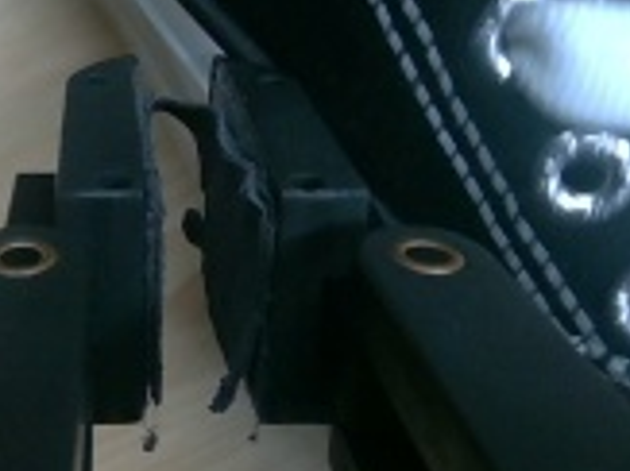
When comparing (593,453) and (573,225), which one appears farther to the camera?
(573,225)

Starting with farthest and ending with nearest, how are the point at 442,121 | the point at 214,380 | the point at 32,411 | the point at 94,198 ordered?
the point at 214,380
the point at 442,121
the point at 94,198
the point at 32,411

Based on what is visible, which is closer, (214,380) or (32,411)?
(32,411)

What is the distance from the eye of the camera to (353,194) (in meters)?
0.09

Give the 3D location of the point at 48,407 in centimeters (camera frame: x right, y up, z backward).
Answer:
(-1.9, -1.2, -5.9)

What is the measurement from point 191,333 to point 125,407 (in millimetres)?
67

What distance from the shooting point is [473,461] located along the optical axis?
0.204 ft

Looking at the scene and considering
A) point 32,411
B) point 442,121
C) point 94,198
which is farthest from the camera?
point 442,121

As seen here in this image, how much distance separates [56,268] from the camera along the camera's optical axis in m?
0.07

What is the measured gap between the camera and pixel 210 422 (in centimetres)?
15.6

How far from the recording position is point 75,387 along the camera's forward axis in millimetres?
61

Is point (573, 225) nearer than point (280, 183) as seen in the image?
No

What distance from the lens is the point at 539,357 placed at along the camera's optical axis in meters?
0.07

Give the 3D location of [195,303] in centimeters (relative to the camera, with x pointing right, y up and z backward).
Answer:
(-2.2, -1.2, -15.3)

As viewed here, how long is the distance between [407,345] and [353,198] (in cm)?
1.9

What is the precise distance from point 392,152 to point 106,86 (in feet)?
0.13

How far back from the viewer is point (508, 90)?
12.6cm

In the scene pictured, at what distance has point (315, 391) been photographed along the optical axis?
92 millimetres

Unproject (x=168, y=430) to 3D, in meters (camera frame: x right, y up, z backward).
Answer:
(-0.027, -0.035, -0.154)

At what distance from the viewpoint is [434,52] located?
4.95 inches

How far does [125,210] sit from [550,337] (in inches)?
1.53
